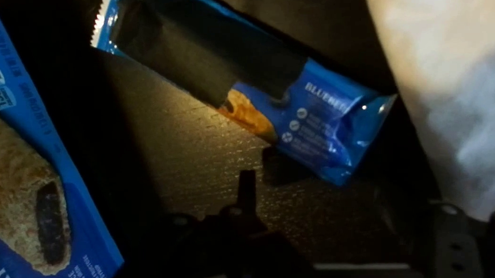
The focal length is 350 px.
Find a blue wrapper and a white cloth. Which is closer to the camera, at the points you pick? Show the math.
Blue wrapper: pixel (319, 118), depth ≈ 14.4 cm
White cloth: pixel (466, 22), depth ≈ 12.3 cm
Comparison: 12.3 < 14.4
Closer: white cloth
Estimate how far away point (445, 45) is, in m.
0.127
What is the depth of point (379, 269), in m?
0.096
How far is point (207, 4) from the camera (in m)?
0.146
